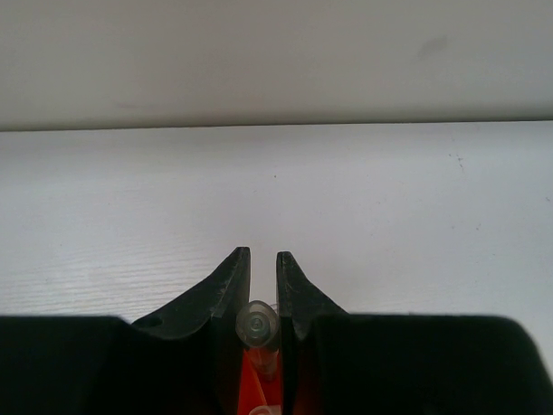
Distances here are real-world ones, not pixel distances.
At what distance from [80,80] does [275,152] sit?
0.149 m

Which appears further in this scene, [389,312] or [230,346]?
[389,312]

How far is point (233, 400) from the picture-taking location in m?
0.104

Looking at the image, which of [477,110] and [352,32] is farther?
[477,110]

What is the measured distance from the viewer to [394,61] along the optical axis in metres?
0.263

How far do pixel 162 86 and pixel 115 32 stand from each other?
5.1 centimetres

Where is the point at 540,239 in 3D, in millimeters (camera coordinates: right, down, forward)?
(251, 30, 332)

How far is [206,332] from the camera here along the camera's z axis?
0.217 feet

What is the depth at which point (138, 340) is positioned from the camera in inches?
1.58

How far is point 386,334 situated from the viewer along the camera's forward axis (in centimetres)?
3.3

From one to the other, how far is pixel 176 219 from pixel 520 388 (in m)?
0.250

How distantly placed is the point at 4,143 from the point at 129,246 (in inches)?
4.63

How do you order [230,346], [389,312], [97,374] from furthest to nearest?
[389,312] → [230,346] → [97,374]

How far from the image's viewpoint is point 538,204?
346mm

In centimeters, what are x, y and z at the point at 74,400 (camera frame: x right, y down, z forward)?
(-1.7, 1.7, 2.9)

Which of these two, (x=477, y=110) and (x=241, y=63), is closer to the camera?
(x=241, y=63)

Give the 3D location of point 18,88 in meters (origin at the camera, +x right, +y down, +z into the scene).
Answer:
(-0.163, -0.075, 0.222)

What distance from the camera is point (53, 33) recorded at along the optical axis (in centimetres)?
19.0

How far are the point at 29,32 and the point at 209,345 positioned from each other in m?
0.207

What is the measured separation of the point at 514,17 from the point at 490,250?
7.30 inches

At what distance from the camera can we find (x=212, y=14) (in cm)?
19.8

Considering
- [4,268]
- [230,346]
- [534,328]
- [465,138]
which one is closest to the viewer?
[230,346]

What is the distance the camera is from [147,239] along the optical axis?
25.1 centimetres
